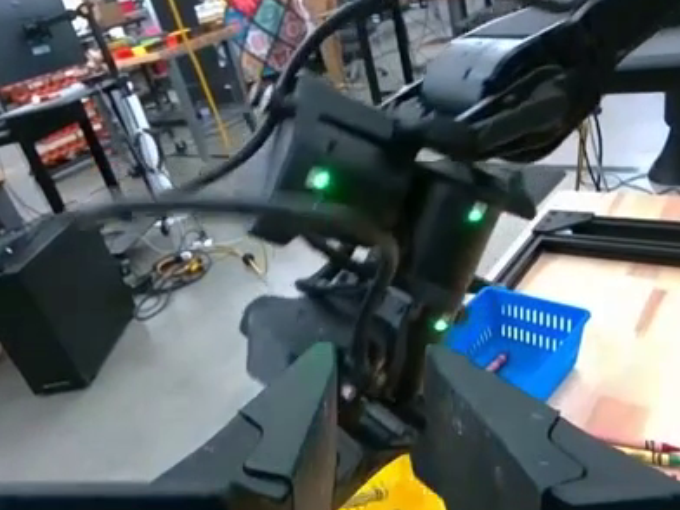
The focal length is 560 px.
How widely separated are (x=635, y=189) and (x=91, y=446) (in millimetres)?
2532

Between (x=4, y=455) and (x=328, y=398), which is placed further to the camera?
(x=4, y=455)

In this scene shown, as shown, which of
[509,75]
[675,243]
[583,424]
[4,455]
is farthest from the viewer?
[4,455]

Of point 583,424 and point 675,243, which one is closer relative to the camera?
point 583,424

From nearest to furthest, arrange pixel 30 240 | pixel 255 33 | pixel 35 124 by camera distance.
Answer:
pixel 30 240 → pixel 35 124 → pixel 255 33

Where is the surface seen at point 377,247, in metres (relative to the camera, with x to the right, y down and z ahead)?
(0.017, -0.003, 0.263)

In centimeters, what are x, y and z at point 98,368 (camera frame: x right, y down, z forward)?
(-101.6, 47.7, 232.0)

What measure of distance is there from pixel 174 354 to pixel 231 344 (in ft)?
0.830

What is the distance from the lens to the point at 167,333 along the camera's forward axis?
8.091 feet

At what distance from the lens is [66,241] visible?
2278 millimetres

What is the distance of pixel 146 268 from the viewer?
3086 millimetres

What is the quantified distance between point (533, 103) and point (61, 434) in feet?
7.193

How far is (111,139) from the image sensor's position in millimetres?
3791

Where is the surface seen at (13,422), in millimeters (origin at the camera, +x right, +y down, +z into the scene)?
(-1280, 655, 2143)

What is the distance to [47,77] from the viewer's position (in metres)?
3.041

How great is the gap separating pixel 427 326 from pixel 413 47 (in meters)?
5.449

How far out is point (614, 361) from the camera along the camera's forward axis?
0.529 meters

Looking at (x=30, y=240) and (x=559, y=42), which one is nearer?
(x=559, y=42)

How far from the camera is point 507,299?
0.574 meters

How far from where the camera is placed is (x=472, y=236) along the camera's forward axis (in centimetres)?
28.5

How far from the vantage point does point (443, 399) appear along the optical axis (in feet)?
0.300

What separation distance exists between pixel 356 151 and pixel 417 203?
44 millimetres

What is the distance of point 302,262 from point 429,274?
2.484 meters
